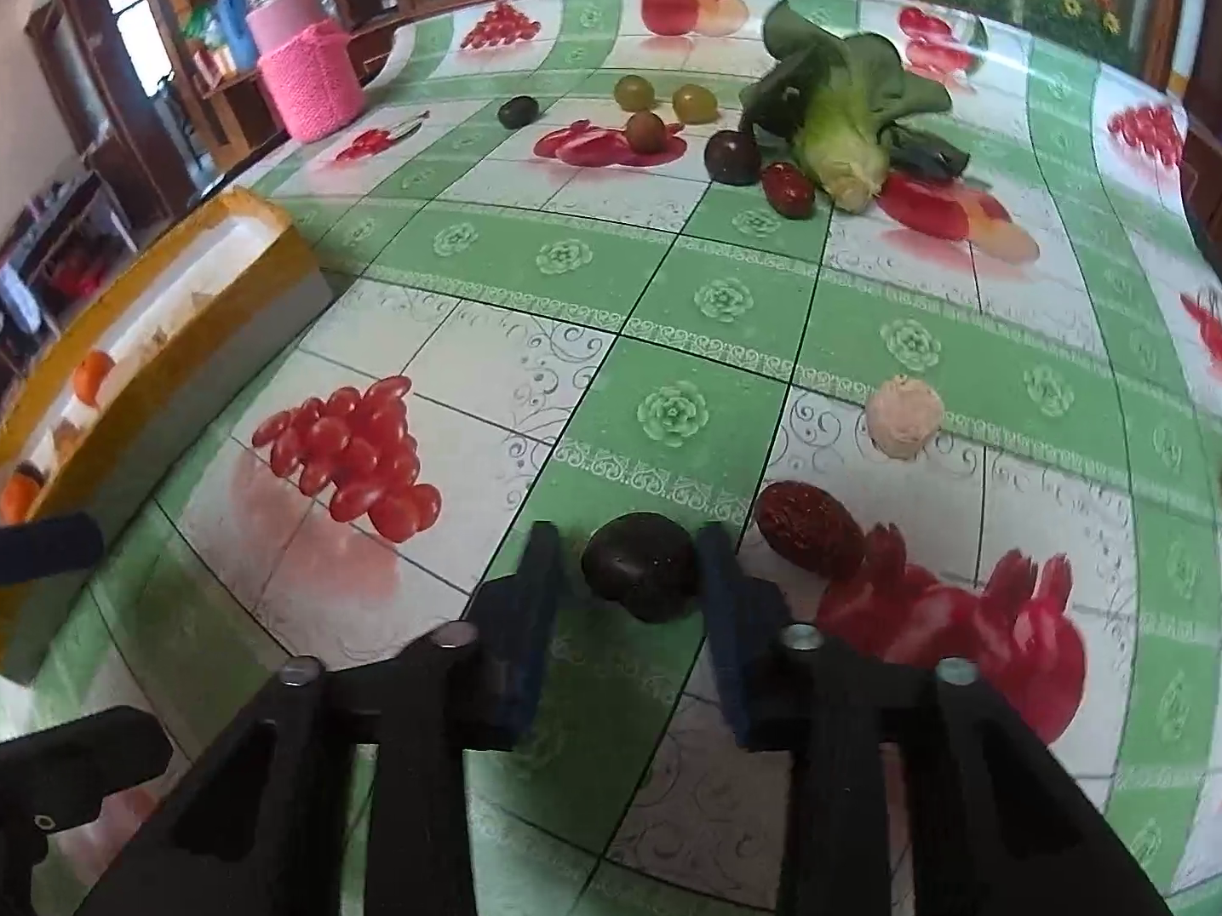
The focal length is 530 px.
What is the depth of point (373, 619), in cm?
12.4
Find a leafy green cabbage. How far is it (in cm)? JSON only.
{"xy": [844, 119], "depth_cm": 19.1}
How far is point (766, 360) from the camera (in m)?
0.16
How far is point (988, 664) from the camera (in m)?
0.10
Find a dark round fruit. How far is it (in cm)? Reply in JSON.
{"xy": [641, 576], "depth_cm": 10.8}
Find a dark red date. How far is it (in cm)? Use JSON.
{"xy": [810, 529], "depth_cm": 11.4}
